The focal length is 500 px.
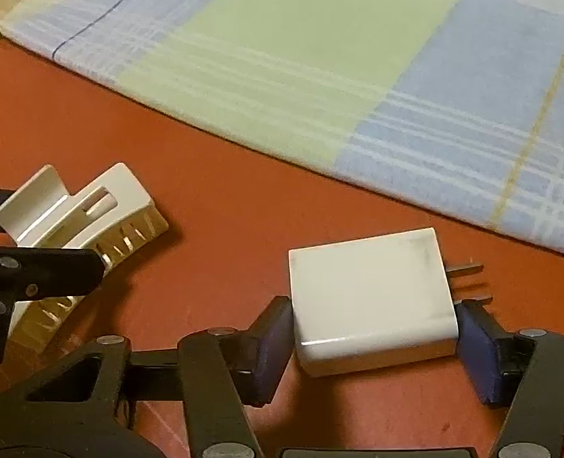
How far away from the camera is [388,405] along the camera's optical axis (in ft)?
0.53

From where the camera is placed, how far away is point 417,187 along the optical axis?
0.20m

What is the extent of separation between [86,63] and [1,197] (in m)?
0.13

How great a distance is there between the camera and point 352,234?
0.646ft

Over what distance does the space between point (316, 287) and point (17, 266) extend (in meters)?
0.10

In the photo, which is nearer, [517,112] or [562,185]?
[562,185]

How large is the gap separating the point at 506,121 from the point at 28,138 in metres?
0.26

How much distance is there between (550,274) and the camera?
0.552 feet

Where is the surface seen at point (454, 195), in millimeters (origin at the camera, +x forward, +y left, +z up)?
(191, -68, 13)

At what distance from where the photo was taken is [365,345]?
0.13 metres

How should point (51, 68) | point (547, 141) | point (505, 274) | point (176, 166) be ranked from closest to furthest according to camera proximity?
1. point (505, 274)
2. point (547, 141)
3. point (176, 166)
4. point (51, 68)

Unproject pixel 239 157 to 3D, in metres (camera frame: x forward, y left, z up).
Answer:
(0.230, 0.020, 0.032)

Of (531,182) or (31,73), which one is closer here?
(531,182)

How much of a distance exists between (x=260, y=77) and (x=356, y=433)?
0.18 meters

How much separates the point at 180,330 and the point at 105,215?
54mm

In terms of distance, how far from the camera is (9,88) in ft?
1.02

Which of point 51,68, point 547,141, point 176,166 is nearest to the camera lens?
point 547,141

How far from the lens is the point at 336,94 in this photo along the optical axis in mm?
234

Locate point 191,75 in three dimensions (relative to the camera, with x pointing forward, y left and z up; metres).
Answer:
(0.264, 0.051, 0.082)

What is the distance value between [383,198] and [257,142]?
65mm

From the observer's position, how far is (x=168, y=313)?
196 millimetres

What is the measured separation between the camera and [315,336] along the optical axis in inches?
5.40

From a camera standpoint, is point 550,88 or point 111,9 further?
point 111,9
